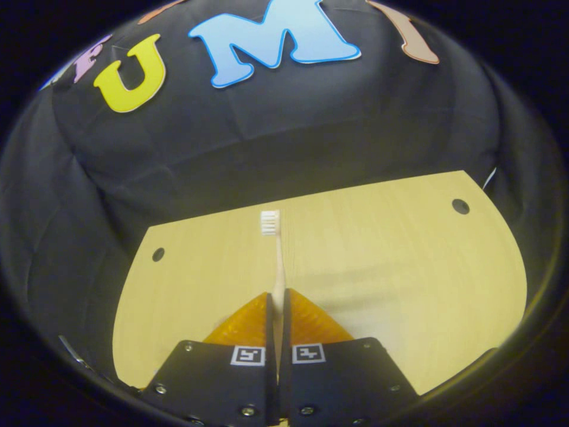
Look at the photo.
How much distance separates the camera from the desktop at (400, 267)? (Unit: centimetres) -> 31 cm.
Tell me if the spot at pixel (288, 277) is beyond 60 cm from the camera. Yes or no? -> no
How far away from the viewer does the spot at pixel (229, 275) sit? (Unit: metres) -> Its depth is about 0.37 m.
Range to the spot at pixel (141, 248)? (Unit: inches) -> 20 in or so.
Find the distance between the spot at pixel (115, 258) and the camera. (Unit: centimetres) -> About 75 cm.
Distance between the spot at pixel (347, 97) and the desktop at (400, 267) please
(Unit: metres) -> About 0.42 m apart.
